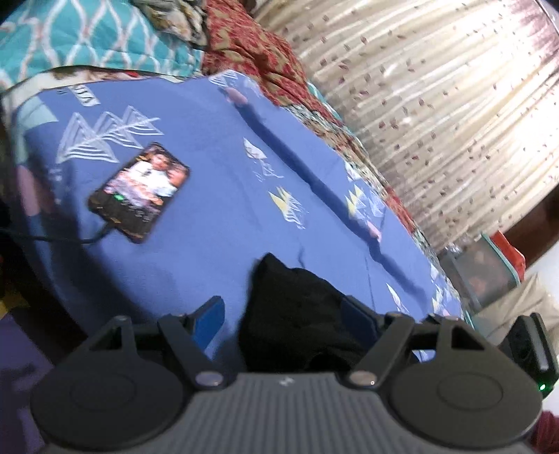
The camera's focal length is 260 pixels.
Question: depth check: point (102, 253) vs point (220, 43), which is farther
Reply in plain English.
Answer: When point (102, 253) and point (220, 43) are compared by camera distance, the farther is point (220, 43).

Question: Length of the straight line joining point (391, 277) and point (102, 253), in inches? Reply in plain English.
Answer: Straight-line distance, point (391, 277) to point (102, 253): 32.7in.

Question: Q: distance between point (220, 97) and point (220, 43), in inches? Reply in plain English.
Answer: distance from point (220, 97) to point (220, 43) is roughly 8.1in

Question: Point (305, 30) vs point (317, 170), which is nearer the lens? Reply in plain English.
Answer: In the comparison between point (305, 30) and point (317, 170), the closer to the camera is point (317, 170).

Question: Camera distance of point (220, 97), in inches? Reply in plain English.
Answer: The distance between the lens and point (220, 97) is 24.8in.

